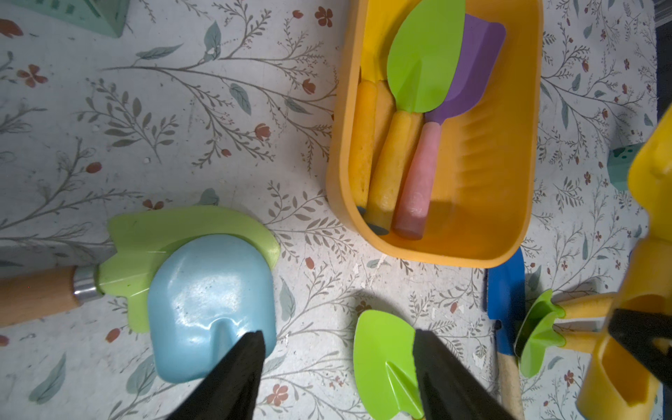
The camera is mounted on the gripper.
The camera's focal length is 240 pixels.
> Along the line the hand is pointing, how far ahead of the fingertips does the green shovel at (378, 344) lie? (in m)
0.066 m
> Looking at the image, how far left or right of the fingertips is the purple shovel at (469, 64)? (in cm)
right by 12.9 cm
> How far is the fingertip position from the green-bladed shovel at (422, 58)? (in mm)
222 mm
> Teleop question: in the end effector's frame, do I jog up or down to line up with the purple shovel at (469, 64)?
up
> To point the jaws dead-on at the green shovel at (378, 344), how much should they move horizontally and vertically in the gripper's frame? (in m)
right by 0.037 m / down by 0.096 m
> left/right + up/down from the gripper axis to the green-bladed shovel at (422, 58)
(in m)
right by 0.077 m / up by 0.106 m
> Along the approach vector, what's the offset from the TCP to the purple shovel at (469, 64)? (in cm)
19.7 cm
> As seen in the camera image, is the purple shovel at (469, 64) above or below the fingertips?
above
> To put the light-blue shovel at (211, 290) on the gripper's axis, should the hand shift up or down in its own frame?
down
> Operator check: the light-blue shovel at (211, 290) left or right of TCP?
left
